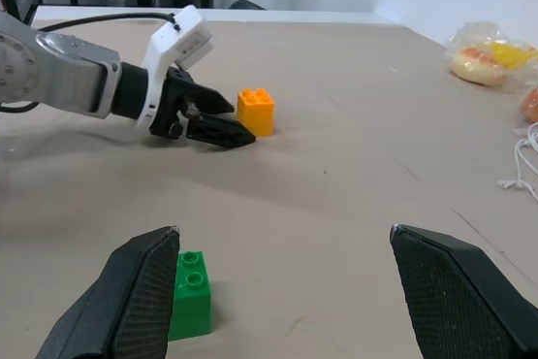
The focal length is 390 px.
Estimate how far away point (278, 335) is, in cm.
22.1
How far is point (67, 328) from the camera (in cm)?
6.2
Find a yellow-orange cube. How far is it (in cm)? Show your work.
Pixel: (255, 104)
Opposite edges: (255, 90), (255, 135)
Apparent size = 135 − 90 = 45 px
Actual size ≈ 4.6 cm
Distance = focal length × actual size / apparent size = 390 × 4.6 / 45 = 39.9 cm
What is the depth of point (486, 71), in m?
0.63
